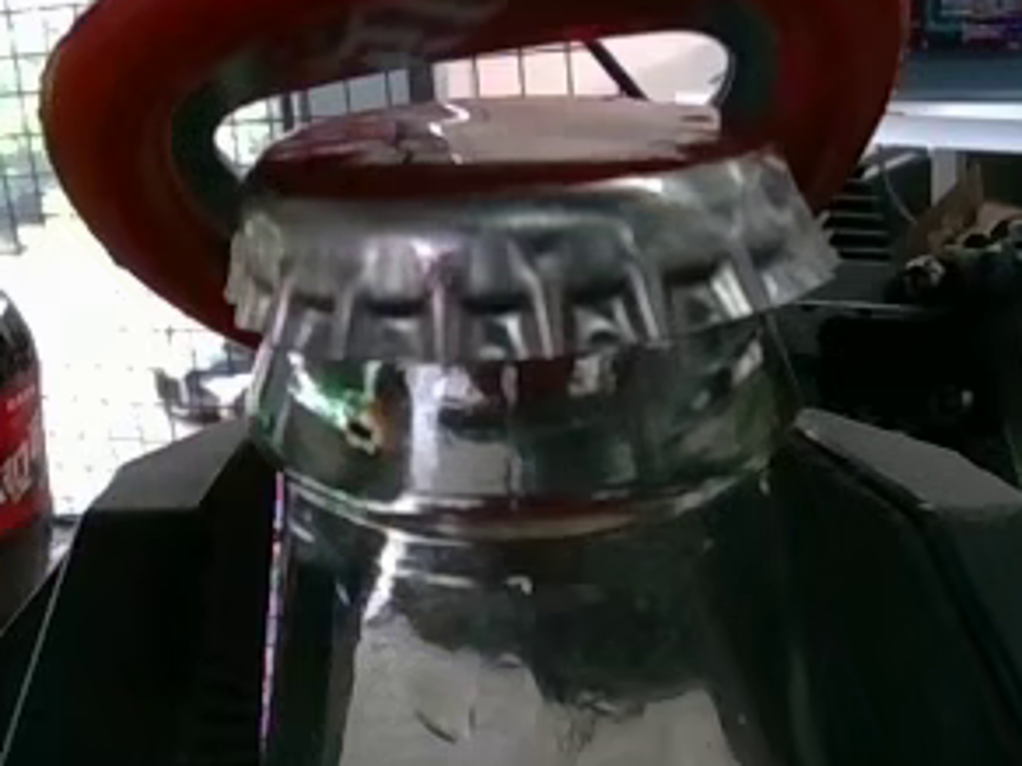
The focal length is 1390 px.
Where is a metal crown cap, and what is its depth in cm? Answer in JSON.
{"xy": [631, 257], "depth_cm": 7.4}
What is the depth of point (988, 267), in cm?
14.4
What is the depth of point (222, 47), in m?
0.071
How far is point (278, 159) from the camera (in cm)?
8.4
